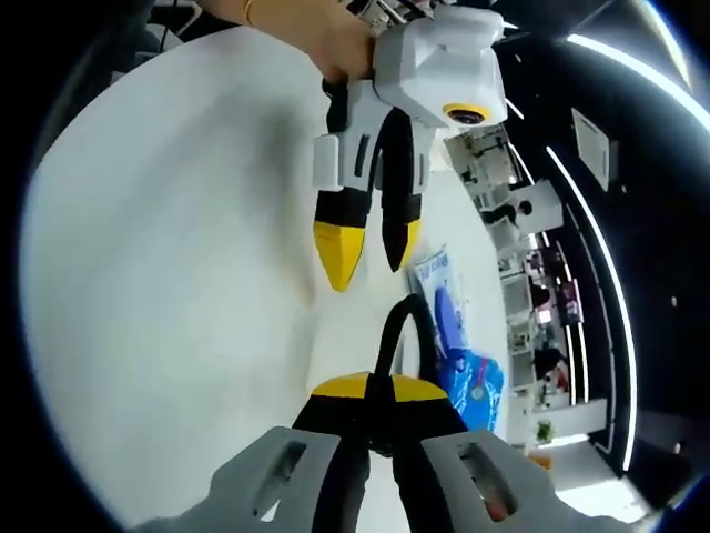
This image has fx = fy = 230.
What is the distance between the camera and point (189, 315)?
about 3.7 inches
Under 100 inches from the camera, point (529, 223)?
nope
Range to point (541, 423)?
about 86.1 inches
